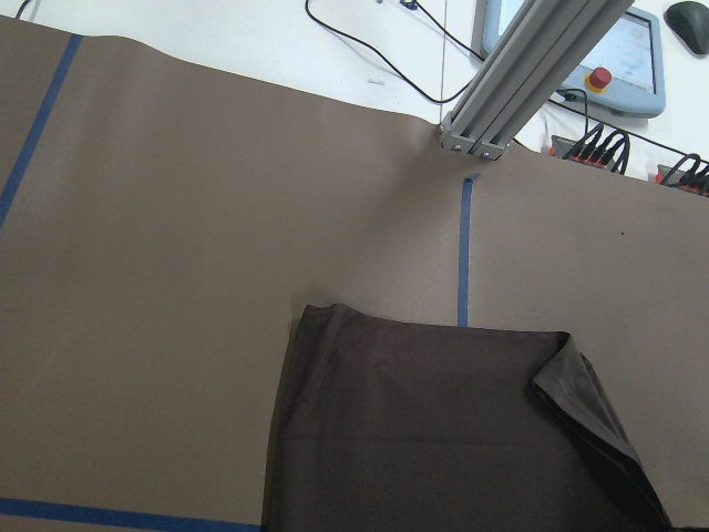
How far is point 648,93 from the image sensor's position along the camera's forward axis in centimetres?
76.3

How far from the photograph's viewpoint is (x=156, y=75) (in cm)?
49.0

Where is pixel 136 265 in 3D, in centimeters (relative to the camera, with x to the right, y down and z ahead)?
(-17.8, -0.3, 42.1)

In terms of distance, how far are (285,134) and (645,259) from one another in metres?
0.40

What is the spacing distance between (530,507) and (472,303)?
0.585ft

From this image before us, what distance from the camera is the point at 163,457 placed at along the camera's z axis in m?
0.38

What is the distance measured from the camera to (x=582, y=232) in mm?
548

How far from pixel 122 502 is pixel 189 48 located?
519 millimetres

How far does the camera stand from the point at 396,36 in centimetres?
73.1

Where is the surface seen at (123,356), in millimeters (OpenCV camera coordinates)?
(-177, 67, 393)

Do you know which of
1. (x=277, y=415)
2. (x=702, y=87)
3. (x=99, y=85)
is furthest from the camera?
(x=702, y=87)

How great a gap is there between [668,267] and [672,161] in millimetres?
288

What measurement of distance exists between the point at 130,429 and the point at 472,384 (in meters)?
0.28

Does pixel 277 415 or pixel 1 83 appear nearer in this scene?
pixel 277 415

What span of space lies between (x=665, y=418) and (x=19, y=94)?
66.1cm

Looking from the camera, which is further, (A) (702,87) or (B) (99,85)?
(A) (702,87)

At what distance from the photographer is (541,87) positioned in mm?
450

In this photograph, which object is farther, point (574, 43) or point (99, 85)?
point (99, 85)

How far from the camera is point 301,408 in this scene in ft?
1.34

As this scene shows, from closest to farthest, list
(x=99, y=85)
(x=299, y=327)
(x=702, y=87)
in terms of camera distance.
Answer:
(x=299, y=327), (x=99, y=85), (x=702, y=87)

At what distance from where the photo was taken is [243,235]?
45.3 cm

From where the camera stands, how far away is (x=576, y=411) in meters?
0.46

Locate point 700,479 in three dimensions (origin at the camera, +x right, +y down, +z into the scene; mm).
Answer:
(320, 195, 474)
